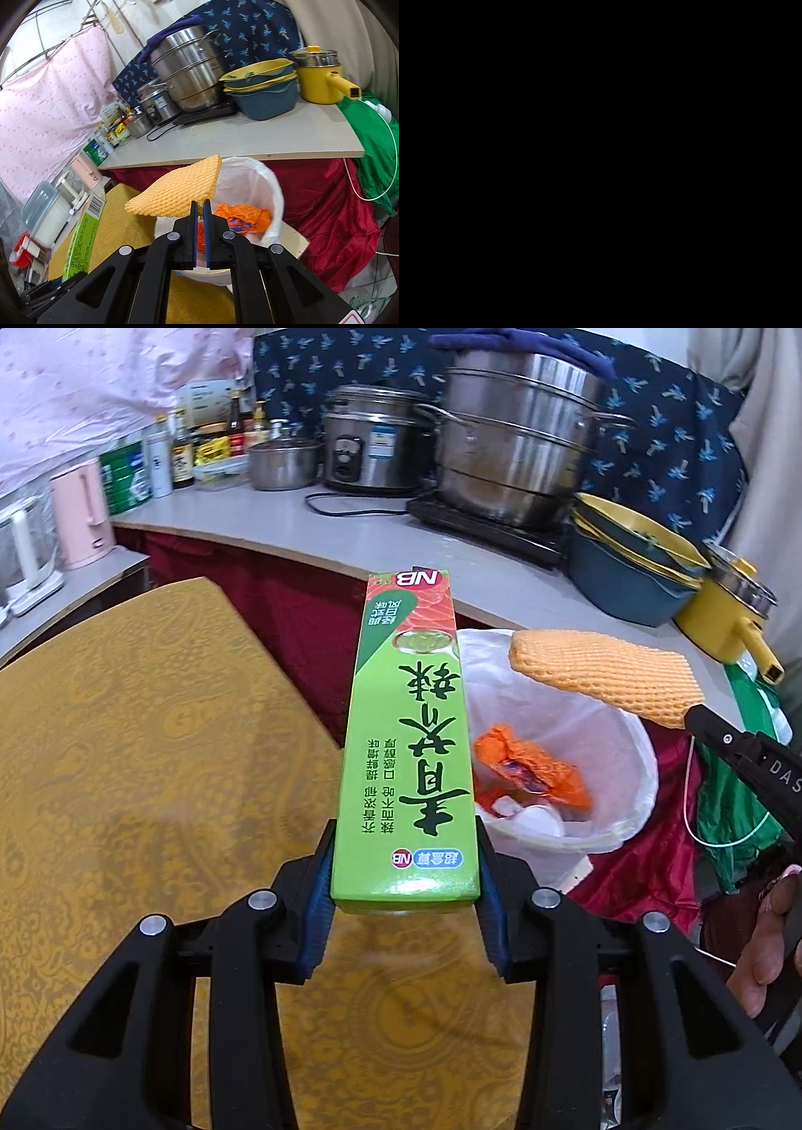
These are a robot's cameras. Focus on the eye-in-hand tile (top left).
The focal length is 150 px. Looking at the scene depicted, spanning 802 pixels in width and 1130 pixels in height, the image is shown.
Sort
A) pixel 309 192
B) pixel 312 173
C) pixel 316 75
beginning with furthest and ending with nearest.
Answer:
pixel 309 192 > pixel 312 173 > pixel 316 75

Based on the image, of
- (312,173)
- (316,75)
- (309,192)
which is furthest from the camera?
(309,192)

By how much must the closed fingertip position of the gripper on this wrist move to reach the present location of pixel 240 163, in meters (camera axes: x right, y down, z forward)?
(0.085, -0.045, 0.195)

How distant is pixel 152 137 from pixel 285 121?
627mm

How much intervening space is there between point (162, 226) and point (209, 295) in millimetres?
197

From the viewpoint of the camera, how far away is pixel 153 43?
0.364 metres

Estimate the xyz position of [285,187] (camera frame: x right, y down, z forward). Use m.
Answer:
(0.291, 0.071, 0.470)

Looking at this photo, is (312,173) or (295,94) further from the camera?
(312,173)

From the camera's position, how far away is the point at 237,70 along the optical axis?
0.457 metres

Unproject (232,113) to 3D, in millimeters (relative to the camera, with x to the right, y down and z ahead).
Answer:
(106, -185, 500)

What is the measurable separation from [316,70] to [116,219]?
2.408 feet

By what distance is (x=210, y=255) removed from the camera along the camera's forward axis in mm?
69

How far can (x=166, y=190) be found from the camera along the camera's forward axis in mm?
161

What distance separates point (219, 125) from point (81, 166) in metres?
0.889

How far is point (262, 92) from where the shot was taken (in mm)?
327

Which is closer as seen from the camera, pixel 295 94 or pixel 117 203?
pixel 295 94

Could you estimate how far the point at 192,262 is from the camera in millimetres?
66

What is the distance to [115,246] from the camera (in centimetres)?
32.2

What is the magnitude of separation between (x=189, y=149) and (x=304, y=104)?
39.4 centimetres

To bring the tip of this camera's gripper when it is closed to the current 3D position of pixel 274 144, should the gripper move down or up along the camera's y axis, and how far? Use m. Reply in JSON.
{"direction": "up", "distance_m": 0.086}

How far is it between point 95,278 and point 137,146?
2.624 ft

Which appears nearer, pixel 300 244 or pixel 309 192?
pixel 300 244

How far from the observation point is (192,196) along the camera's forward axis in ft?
0.442

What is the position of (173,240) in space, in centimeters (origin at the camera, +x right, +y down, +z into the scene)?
(-1.4, 3.8, 7.4)

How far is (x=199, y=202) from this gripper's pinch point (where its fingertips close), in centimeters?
0.7

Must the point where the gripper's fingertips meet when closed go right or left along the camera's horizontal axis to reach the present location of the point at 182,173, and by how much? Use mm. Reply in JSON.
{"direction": "left", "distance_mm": 21}

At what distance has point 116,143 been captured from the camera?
109.0cm
